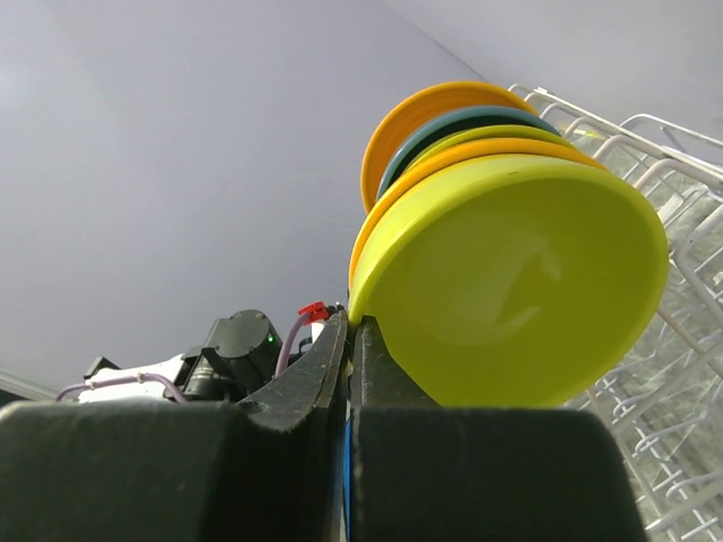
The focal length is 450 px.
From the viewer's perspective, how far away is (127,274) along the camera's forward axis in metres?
0.897

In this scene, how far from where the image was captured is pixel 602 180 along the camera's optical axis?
0.419 feet

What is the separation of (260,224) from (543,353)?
0.769m

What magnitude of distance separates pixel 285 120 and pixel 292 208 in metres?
0.167

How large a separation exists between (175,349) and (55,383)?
0.283 meters

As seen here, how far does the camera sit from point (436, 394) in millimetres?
182

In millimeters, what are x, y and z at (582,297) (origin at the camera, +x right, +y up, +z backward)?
(84, -12, -176)

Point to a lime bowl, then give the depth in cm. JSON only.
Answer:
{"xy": [508, 271], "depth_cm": 18.4}

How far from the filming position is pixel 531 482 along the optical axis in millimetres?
30

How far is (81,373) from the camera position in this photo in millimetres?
986

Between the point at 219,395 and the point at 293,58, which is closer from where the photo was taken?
the point at 219,395

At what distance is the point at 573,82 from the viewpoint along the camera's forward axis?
0.555 metres

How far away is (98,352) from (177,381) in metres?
0.613

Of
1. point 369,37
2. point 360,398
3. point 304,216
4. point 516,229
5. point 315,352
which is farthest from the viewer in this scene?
point 304,216

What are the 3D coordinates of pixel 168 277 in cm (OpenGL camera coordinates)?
(-41.4, -1.8, -90.9)

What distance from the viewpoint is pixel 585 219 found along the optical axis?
157 mm

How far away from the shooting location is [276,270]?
3.048 ft

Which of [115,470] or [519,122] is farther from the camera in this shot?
[519,122]
